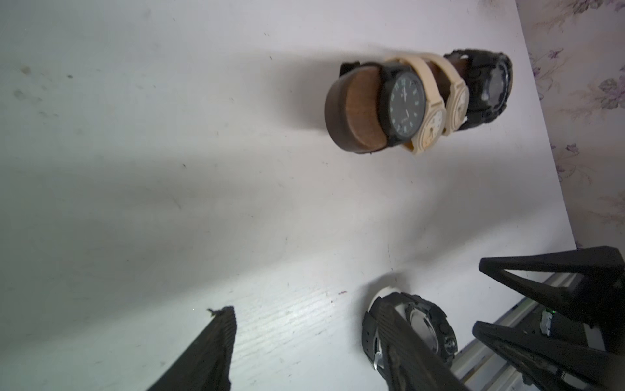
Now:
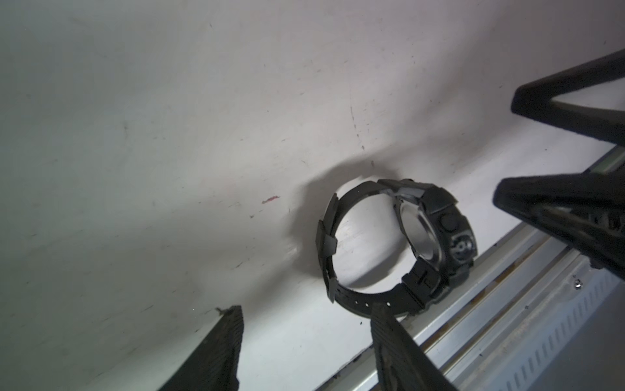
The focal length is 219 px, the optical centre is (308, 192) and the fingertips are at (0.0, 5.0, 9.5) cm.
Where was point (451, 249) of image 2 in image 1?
[444, 344]
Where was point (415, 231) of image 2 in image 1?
[422, 329]
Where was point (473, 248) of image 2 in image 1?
[455, 346]
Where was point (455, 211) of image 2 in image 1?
[446, 322]
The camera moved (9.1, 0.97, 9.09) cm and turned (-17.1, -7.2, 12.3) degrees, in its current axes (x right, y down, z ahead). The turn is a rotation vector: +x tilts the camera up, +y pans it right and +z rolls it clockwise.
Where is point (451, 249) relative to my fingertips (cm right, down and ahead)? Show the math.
Match in image 1: (444, 344)
Lens distortion: small
Without the rotation = (444, 344) rotated by (17.1, 7.2, -12.3) degrees = (486, 239)
Parallax in x = 486 − 451 = 35 px
Pixels from centre = 486 − 308 = 178 px
Depth = (focal length × move right − pixels from centre × move ahead) / parallax = (219 × 9.1 − 178 × 9.09) / 35 = (1992.9 − 1618.02) / 35 = 374.88 / 35 = 10.7 cm
Right of the camera ≈ 7.0 cm
Down from the camera ≈ 2.6 cm
From the fingertips = (right, down, depth) − fingertips = (7.0, 2.6, 10.7) − (0.0, 5.0, 9.5) = (7.0, -2.4, 1.2) cm
Between the fingers? no
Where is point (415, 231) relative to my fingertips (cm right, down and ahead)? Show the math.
Match in image 1: (422, 329)
Lens distortion: small
Without the rotation = (422, 329) rotated by (17.1, 7.2, -12.3) degrees = (463, 230)
Parallax in x = 463 − 415 = 48 px
Pixels from centre = 463 − 308 = 155 px
Depth = (focal length × move right − pixels from centre × move ahead) / parallax = (219 × 9.1 − 155 × 9.09) / 48 = (1992.9 − 1408.95) / 48 = 583.95 / 48 = 12.2 cm
Right of the camera ≈ 5.9 cm
Down from the camera ≈ 2.0 cm
From the fingertips = (right, down, depth) − fingertips = (5.9, 2.0, 12.2) − (0.0, 5.0, 9.5) = (5.9, -3.0, 2.7) cm
Between the fingers? no
